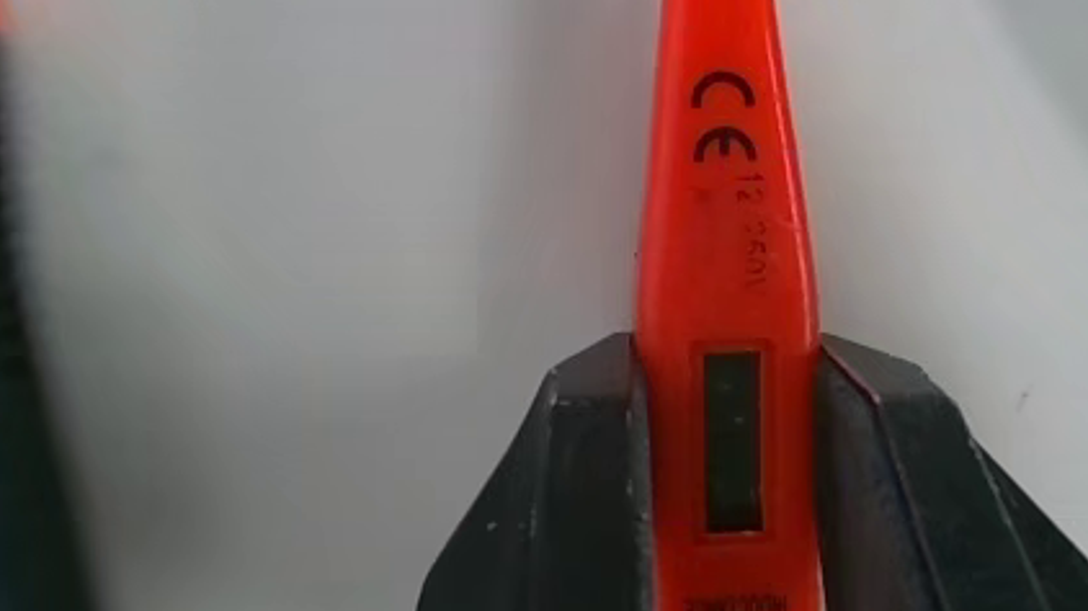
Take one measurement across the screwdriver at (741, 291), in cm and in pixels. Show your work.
Actual size ≈ 1.5 cm
Endpoints: (638, 291), (813, 291)
Size in pixels = 813 − 638 = 175 px
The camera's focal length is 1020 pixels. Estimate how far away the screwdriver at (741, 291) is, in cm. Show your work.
Distance = focal length × actual size / size in pixels = 1020 × 1.5 / 175 = 8.7 cm
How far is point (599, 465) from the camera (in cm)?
7.3
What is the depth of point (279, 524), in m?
0.102
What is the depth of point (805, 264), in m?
0.090
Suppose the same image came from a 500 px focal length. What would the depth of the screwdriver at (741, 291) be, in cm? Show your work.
Distance = focal length × actual size / size in pixels = 500 × 1.5 / 175 = 4.3 cm
